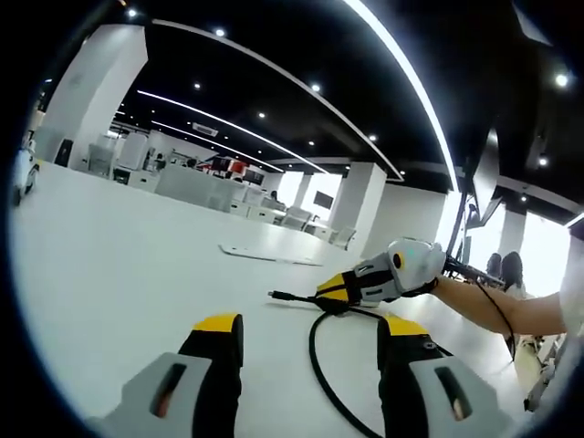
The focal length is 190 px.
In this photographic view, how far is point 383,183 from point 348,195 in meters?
1.009

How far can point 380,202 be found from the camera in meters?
5.514

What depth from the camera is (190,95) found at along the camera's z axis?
3.275 metres

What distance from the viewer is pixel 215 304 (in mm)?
189

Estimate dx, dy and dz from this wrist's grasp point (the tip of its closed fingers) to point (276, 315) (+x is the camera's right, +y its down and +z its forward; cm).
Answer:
(-3.3, 6.1, 9.3)

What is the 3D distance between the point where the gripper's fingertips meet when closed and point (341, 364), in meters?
0.102

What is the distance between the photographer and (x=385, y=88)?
2089 mm

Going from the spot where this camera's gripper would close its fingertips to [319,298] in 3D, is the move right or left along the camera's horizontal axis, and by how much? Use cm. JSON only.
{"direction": "right", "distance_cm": 2.4}

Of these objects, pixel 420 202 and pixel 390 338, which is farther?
pixel 420 202

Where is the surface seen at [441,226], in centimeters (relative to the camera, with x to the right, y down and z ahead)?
(339.3, 4.8, 398.8)

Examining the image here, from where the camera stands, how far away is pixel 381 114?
2.724 metres

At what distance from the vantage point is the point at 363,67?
1.847m

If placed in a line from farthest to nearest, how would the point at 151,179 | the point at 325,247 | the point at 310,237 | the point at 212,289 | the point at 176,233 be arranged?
the point at 151,179 → the point at 310,237 → the point at 325,247 → the point at 176,233 → the point at 212,289

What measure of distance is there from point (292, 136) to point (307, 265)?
4891mm

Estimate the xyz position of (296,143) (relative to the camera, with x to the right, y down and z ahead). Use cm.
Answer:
(-28.3, -230.0, 513.4)

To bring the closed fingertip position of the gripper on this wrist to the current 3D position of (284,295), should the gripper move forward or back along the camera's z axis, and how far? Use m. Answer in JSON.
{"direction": "forward", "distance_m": 0.119}

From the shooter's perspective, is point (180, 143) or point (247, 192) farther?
point (180, 143)

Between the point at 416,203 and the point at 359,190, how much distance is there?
5.847 feet

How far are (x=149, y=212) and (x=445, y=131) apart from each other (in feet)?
11.790

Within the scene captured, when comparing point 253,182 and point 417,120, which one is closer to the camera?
point 417,120

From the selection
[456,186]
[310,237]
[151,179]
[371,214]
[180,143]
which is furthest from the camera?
[180,143]

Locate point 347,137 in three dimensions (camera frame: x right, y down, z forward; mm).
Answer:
(920, -1956, 3937)

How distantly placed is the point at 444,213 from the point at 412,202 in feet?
3.321

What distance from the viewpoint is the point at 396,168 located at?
14.349 feet

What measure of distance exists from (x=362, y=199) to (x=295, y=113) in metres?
2.426

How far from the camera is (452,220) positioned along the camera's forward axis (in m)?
3.780

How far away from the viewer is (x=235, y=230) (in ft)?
2.013
